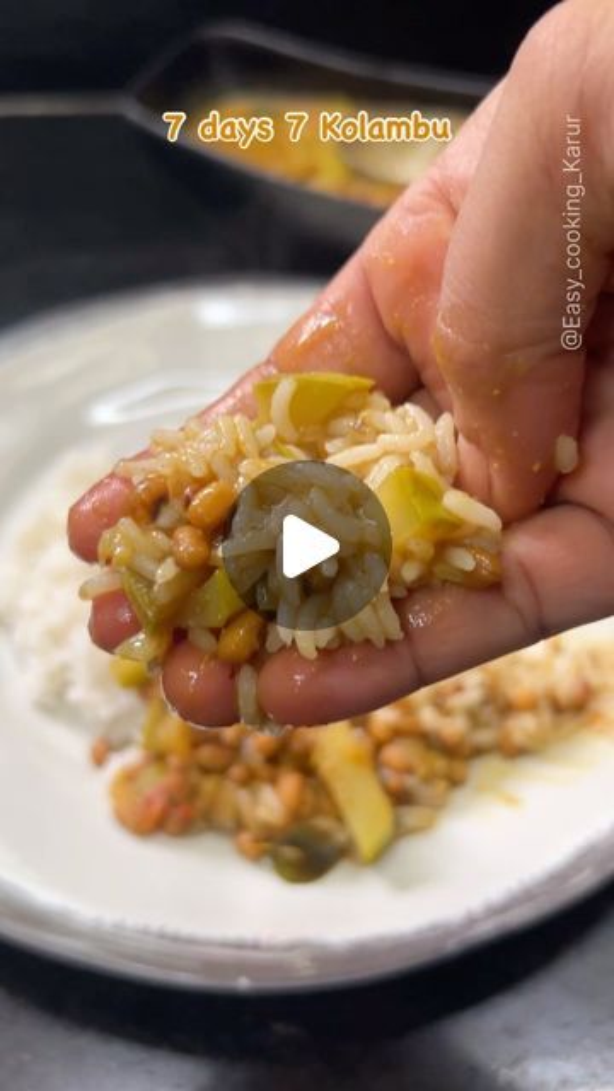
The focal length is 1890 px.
- Estimate how far from the lens the yellow-green vegetable chunk at (355, 788) is. Round it.
- 55 cm
- From the camera, how far is the surface at (532, 324)? Round it.
- 42 cm
- Camera distance of the surface at (0, 350)? Round it.
- 72 cm
- Camera-to-surface at (321, 633) range? Round it.
- 45 cm
- What is the true 3D distance from the surface at (139, 831) to the yellow-green vegetable chunk at (355, 788)? Round it.
- 6 cm
- I want to know how far the surface at (532, 324) is from the surface at (321, 633). Round it.
- 9 cm
